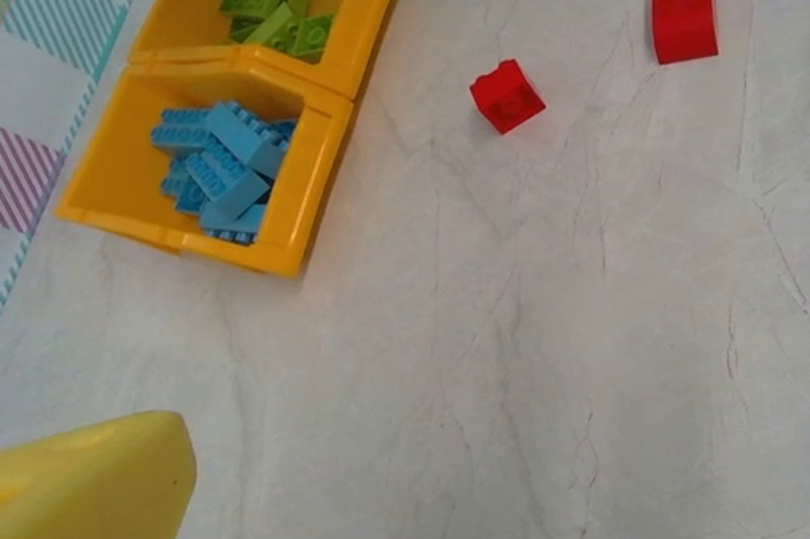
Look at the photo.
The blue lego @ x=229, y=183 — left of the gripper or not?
Yes
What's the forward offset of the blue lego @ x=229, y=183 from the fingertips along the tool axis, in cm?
About 29.2cm, forward only.
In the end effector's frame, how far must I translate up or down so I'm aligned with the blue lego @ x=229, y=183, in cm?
It's 8.5cm down.
